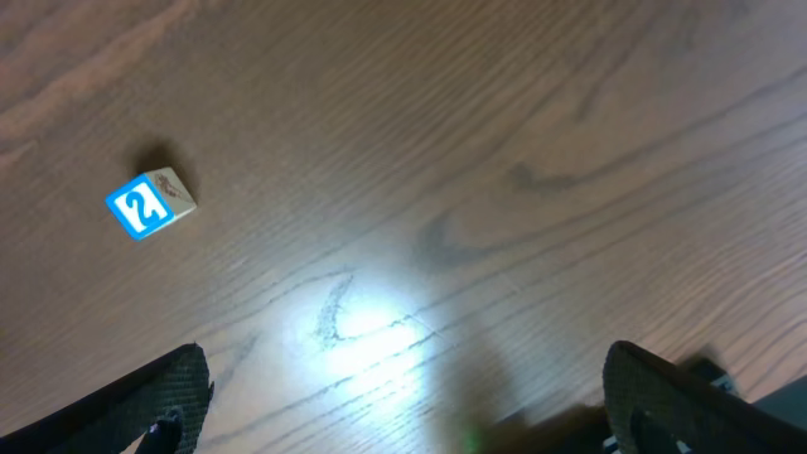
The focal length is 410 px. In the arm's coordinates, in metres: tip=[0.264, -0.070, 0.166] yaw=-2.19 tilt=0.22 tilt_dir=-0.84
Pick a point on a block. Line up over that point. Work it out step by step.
Block: at (149, 203)
Spot straight below the gripper: (388, 219)
Gap right in the image: about -0.137 m
Gap up in the image: about 0.017 m
Image right, in the arm's axes = (cos(yaw), sin(yaw)) = (cos(-2.19), sin(-2.19)) = (-0.580, -0.814)
Image up, in the arm's axes = (-sin(yaw), cos(yaw)) = (0.814, -0.580)
Move = gap right * image right + gap up * image up = -0.137 * (-0.580, -0.814) + 0.017 * (0.814, -0.580) = (0.093, 0.102) m
Goal = tip + move = (0.264, -0.070) + (0.093, 0.102) = (0.357, 0.032) m
Distance to move = sqrt(0.093^2 + 0.102^2) = 0.138 m
Lined up before the move (within 0.02 m)? 0.138 >= 0.02, so no
